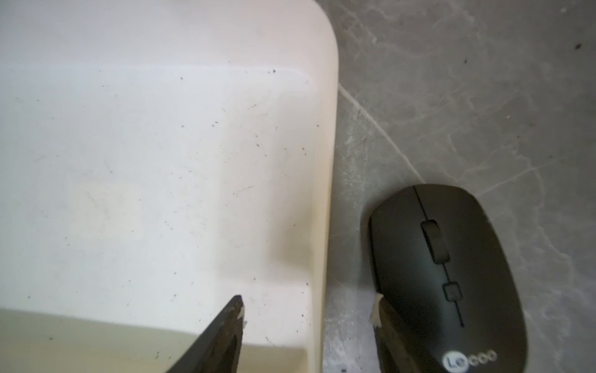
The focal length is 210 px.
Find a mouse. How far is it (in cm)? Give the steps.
Pixel: (444, 278)
Edges: (391, 305), (508, 264)
Span in the image = √((508 - 391)² + (305 - 264)²) = 124 px
Actual span ≈ 5.3 cm
Distance from the camera = focal length · actual span / span in the image = 210 · 5.3 / 124 = 9.0 cm
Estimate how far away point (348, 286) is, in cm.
11.8
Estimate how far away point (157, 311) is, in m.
0.133
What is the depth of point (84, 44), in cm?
12.1
